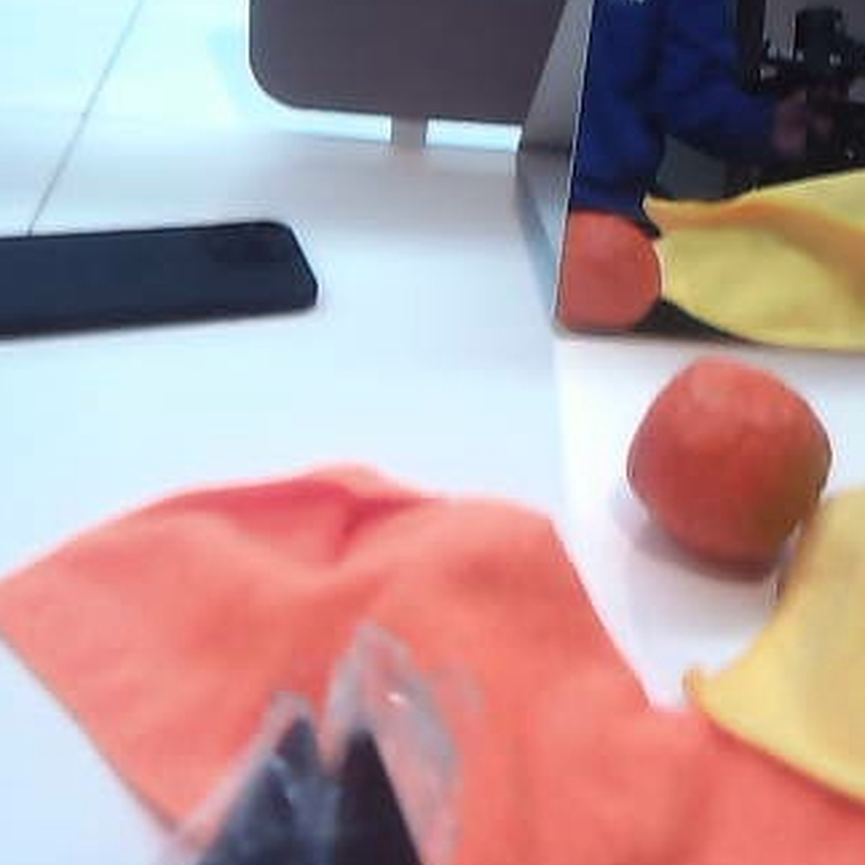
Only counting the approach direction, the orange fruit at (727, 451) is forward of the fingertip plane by 28.1 centimeters.
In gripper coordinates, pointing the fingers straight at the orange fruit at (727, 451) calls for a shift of 10.6 centimeters to the right and 17.7 centimeters down.
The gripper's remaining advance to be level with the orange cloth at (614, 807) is 15.9 centimeters.
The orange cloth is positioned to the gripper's right.
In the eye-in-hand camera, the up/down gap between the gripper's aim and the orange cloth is 20.6 centimeters down.
